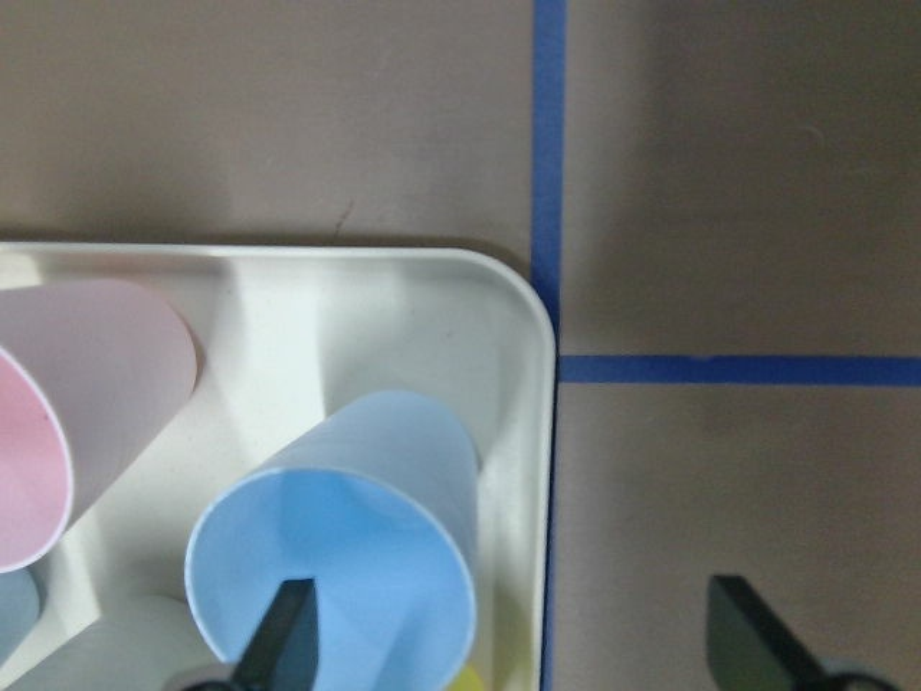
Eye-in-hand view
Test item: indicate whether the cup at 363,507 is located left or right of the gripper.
Left.
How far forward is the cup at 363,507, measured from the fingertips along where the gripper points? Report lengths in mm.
79 millimetres.
